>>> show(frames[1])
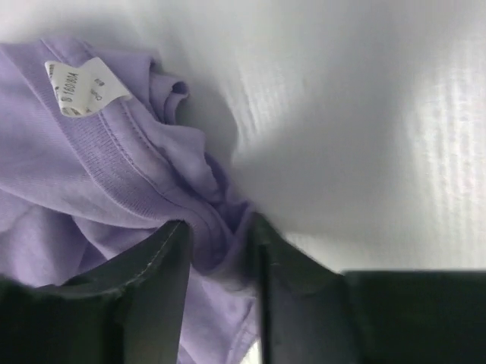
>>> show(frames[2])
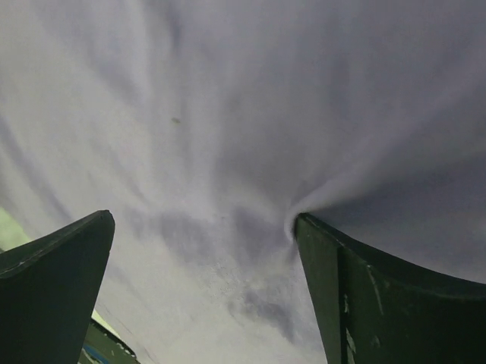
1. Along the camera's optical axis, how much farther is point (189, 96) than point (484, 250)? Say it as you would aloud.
Three centimetres.
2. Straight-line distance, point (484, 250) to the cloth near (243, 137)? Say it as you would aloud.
Ten centimetres.
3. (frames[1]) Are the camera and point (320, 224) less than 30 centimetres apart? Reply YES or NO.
YES.
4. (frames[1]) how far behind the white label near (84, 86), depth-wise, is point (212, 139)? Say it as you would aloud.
Two centimetres.
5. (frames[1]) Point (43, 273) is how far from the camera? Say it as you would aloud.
Fifteen centimetres.
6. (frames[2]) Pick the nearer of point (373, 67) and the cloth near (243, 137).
Point (373, 67).
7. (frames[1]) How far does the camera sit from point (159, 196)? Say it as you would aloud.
Thirteen centimetres.
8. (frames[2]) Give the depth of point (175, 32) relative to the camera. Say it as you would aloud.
Fourteen centimetres.
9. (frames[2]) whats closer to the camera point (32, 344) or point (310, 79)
Point (32, 344).
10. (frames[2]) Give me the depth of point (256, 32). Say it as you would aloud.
Twelve centimetres.
